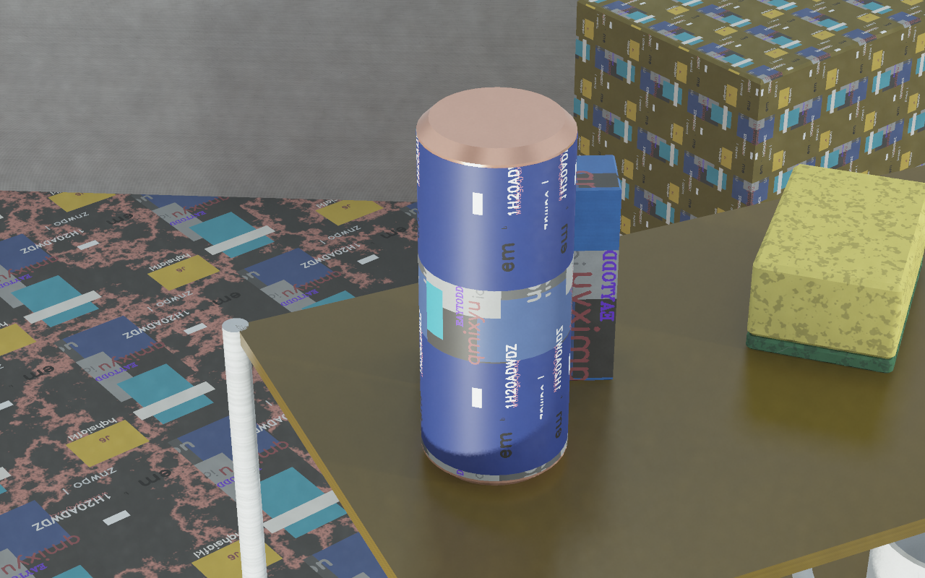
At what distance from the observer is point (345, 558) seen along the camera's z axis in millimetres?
2736

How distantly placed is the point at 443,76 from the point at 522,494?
2.871 m

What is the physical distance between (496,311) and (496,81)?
2.897m

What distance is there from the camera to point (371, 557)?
2.738 m

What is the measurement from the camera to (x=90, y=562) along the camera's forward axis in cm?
273.0

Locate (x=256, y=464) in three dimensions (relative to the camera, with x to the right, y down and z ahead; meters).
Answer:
(-0.086, 0.074, 0.795)

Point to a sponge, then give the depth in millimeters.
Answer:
(838, 269), 721 millimeters

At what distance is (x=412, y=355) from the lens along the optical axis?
74.3 cm

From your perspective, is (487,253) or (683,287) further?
(683,287)

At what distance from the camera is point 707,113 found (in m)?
2.494

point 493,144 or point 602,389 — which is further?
point 602,389

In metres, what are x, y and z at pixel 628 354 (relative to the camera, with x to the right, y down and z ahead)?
(0.065, 0.026, 0.743)

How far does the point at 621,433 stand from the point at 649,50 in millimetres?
1892

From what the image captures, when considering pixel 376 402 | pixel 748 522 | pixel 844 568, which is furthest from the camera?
pixel 844 568

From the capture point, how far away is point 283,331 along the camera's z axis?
29.84 inches

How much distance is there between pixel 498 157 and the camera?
601mm

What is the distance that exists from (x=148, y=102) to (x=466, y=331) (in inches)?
118.61

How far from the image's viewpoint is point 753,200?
2.488 m
